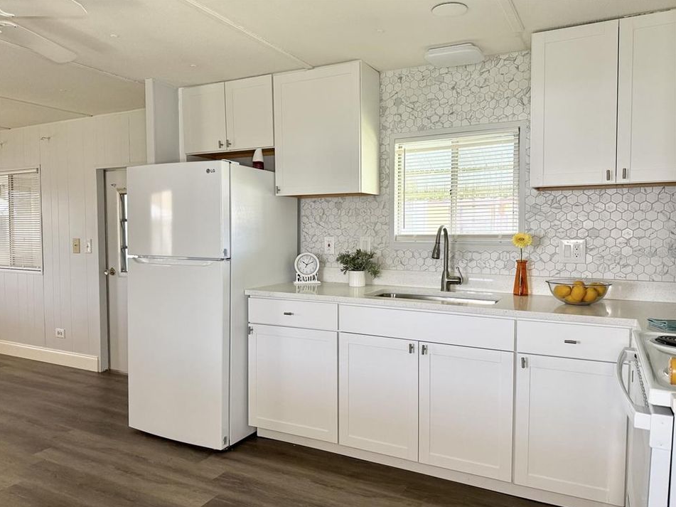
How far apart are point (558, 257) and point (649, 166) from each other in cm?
67

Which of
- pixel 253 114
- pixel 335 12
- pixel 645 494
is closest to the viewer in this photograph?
pixel 645 494

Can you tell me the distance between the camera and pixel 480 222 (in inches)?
122

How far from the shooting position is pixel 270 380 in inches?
121

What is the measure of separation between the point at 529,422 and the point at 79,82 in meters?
3.55

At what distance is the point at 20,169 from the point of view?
16.9 feet

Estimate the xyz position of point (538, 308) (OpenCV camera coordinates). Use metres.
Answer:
(0.96, 0.26, 2.42)

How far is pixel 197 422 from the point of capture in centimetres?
303

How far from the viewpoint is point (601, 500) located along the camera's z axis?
7.38ft

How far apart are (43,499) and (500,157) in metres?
3.05

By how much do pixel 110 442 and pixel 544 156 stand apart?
9.92 ft

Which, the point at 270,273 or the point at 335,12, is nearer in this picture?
the point at 335,12

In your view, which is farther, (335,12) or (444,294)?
(444,294)

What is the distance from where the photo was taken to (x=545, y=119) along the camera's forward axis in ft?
8.56

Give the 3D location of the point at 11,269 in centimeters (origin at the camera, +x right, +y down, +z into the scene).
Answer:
(-340, 17, 530)

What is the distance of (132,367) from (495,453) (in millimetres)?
2261

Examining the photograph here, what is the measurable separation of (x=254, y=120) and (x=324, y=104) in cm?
54

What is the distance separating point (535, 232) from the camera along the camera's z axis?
2.91 m

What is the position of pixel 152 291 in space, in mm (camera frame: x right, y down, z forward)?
(-1154, 235, 3160)

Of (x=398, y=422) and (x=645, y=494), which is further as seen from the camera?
(x=398, y=422)

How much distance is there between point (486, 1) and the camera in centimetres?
228

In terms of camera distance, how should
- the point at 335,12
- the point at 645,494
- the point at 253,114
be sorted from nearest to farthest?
the point at 645,494, the point at 335,12, the point at 253,114

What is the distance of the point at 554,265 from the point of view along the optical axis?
287cm
